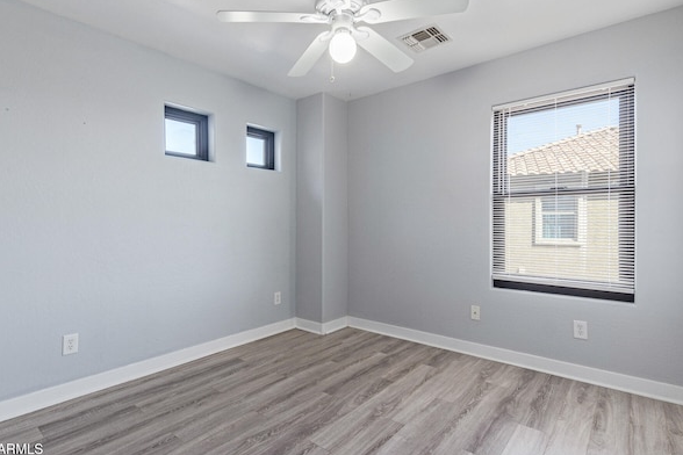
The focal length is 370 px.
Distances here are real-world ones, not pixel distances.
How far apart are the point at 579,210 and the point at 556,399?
4.34 feet

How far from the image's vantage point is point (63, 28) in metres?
2.31

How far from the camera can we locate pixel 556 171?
2822mm

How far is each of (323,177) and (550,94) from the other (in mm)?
2055

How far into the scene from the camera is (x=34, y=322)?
87.1 inches

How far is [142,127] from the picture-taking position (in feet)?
8.88

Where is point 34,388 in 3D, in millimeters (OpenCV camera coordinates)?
(-1874, 980, 2208)

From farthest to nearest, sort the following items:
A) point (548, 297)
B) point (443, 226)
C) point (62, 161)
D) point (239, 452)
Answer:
point (443, 226) > point (548, 297) > point (62, 161) > point (239, 452)

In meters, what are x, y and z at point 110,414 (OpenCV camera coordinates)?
(-1.37, 1.11, 2.16)

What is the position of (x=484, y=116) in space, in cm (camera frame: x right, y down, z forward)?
(121, -94, 313)

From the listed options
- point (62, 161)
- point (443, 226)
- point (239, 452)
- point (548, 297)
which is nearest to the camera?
point (239, 452)

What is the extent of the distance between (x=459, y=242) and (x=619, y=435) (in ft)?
5.46

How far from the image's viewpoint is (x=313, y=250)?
150 inches

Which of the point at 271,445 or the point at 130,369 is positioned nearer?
the point at 271,445

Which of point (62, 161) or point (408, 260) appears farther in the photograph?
point (408, 260)

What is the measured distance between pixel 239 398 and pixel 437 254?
6.72 feet

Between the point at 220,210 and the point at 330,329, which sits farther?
the point at 330,329

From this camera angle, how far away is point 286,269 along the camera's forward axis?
390 centimetres

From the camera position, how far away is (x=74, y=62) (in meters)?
2.36

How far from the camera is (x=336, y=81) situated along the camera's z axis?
3471 mm

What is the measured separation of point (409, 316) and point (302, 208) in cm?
155

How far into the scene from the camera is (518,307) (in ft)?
9.80

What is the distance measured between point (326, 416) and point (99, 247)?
73.8 inches
